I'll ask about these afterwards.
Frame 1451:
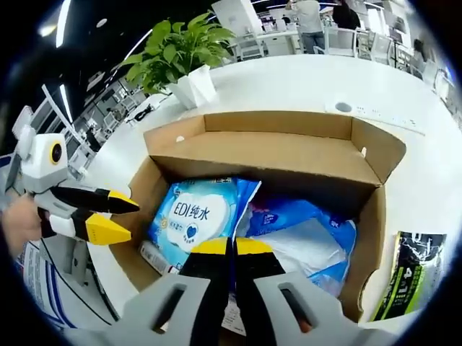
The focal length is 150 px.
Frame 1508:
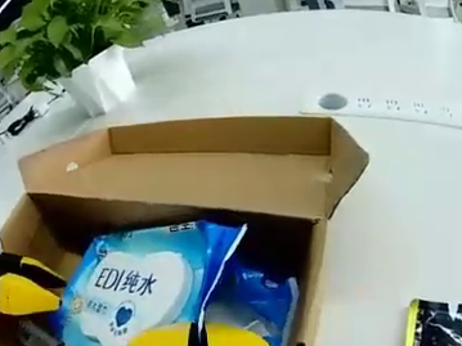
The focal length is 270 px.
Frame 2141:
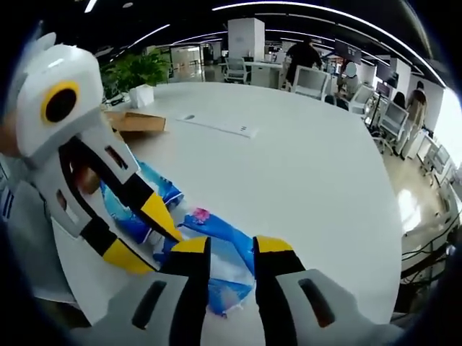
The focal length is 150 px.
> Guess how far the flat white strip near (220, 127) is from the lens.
44.3 cm
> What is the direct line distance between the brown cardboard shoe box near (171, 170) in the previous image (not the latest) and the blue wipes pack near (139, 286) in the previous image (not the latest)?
12.7 cm
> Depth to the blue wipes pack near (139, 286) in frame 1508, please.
14.7 cm
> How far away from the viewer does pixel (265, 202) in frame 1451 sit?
14.6 cm
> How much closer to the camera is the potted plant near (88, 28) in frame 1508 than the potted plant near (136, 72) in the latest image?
14.1 cm
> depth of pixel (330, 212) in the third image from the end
11.2 cm
